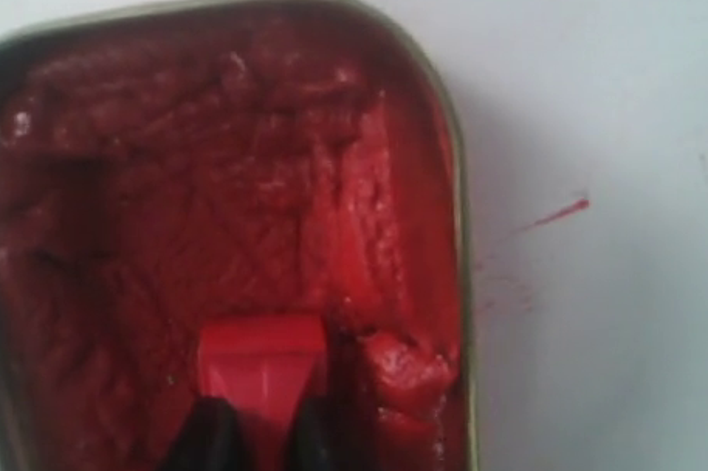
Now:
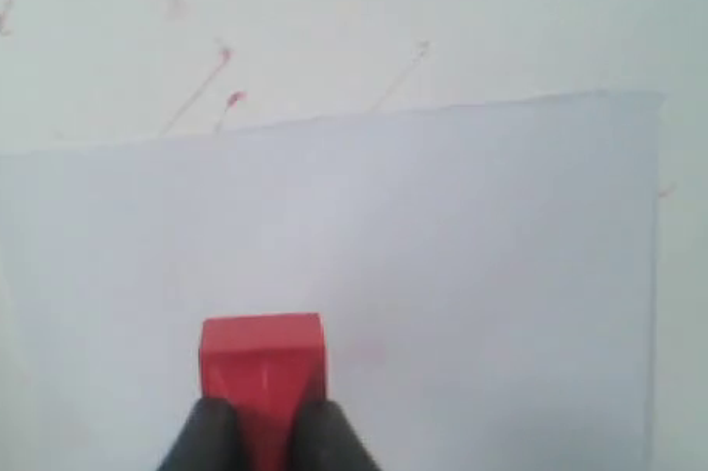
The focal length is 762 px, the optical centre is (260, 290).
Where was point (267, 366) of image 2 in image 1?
moved
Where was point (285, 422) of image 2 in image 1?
moved
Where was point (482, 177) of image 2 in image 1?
out of view
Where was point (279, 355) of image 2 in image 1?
moved
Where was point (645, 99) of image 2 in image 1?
out of view
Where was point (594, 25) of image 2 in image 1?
out of view
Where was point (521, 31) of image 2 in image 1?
out of view
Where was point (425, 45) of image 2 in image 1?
out of view
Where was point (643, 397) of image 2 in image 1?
out of view
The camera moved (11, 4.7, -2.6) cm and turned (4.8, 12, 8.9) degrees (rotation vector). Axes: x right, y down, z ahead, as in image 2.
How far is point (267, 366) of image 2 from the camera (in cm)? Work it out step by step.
Match in image 1: it moved, so can't triangulate
Depth ~ 11.5 cm
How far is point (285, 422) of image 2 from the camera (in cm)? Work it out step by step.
Match in image 1: it moved, so can't triangulate
Depth ~ 11.4 cm
